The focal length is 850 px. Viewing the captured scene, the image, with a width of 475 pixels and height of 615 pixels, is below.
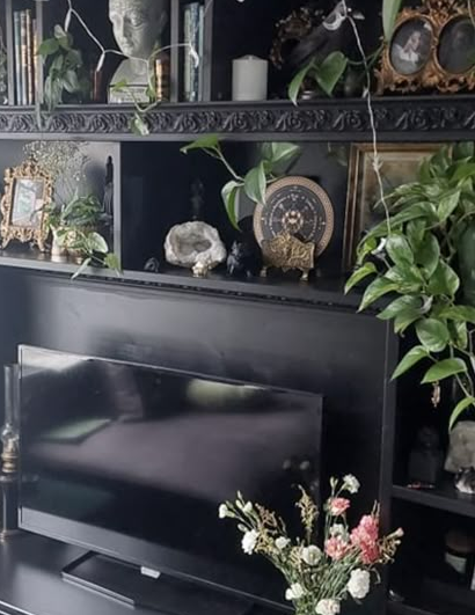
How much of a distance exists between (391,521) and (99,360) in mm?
856

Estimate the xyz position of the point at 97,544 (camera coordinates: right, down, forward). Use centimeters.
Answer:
(-37, 62, 223)

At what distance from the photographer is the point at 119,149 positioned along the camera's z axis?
192cm

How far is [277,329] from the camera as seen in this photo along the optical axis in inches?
80.4

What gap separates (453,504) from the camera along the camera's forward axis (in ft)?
5.37

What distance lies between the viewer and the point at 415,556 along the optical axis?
1.79 m

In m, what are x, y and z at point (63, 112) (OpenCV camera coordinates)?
(-0.41, -0.45, 1.95)

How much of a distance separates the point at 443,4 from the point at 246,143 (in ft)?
1.94

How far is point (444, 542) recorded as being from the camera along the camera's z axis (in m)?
1.84

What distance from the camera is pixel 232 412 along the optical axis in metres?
1.99

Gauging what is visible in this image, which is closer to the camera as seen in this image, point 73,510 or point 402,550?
point 402,550

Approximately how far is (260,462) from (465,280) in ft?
2.30

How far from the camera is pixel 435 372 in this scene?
1.49 meters

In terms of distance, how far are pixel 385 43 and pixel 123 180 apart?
670mm

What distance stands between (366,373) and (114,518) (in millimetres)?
787

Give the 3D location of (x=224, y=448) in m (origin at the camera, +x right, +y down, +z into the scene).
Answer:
(-0.03, 0.34, 2.02)

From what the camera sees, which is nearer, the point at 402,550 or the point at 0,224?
the point at 402,550

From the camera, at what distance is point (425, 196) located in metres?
1.48

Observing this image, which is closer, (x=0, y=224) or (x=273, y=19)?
(x=273, y=19)

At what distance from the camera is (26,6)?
2.01 meters

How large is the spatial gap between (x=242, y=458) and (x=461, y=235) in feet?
2.59
